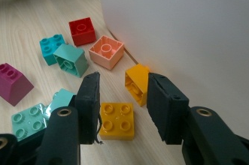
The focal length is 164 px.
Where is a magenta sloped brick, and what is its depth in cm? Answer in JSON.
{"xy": [10, 83], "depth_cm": 17.1}
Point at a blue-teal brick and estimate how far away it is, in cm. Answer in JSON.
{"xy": [50, 46], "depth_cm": 21.3}
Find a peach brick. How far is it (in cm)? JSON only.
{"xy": [106, 52], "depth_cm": 19.7}
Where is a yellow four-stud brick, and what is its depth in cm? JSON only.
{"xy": [116, 120], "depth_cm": 15.0}
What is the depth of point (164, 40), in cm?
12.8
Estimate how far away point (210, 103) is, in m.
0.117
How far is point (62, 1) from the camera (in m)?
0.307
